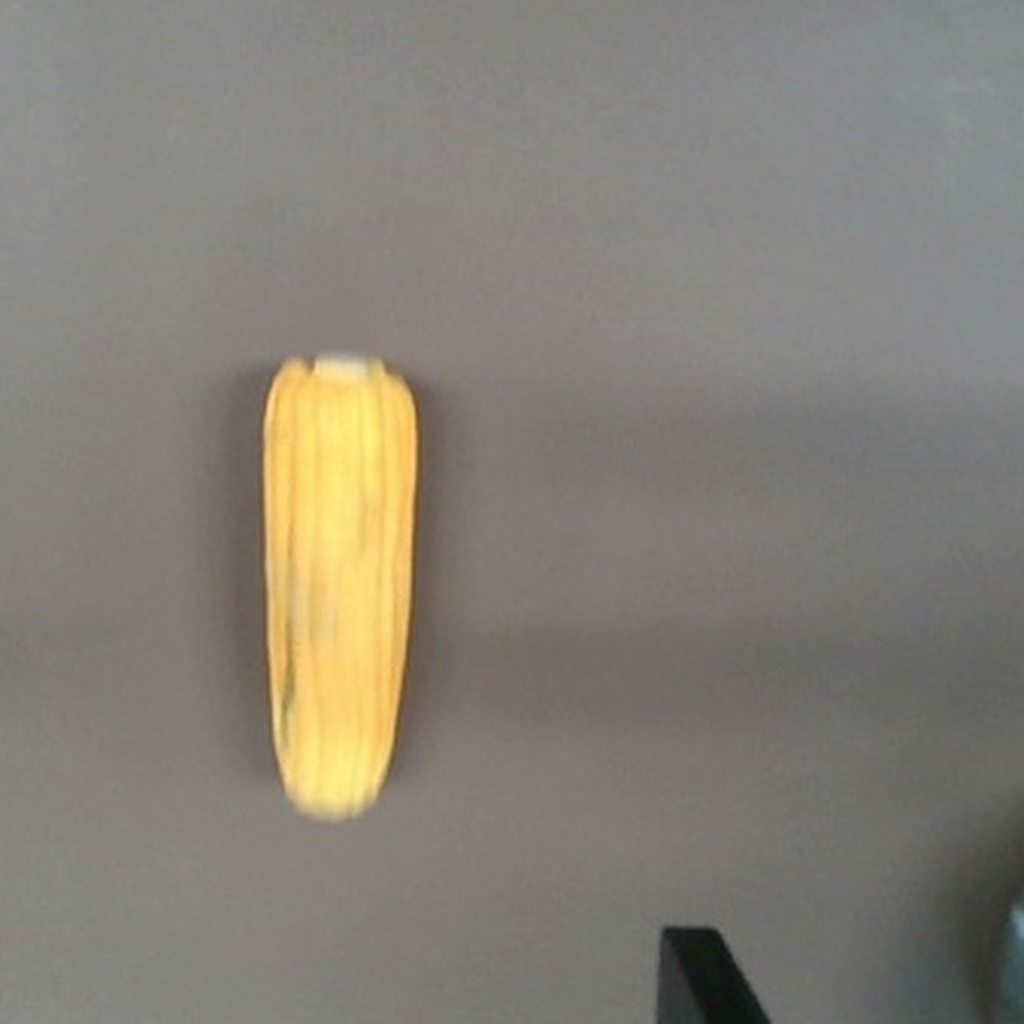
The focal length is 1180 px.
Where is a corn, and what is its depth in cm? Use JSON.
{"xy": [337, 592], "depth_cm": 37.8}
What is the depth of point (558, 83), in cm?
38.2
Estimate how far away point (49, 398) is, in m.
0.404
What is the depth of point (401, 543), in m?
0.385
